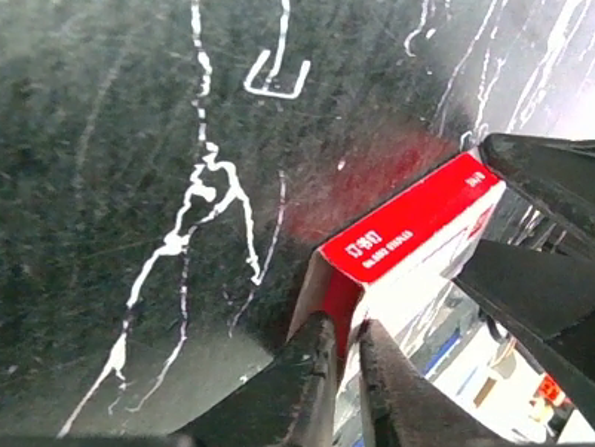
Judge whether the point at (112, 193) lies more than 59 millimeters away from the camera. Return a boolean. True
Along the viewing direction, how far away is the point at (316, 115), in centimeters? 10.2 centimeters
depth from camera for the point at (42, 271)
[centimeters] 7.3 centimeters
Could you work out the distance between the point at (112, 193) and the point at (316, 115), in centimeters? 3.9 centimeters
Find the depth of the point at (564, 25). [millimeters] 193 millimeters
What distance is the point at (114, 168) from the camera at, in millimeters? 73 millimeters
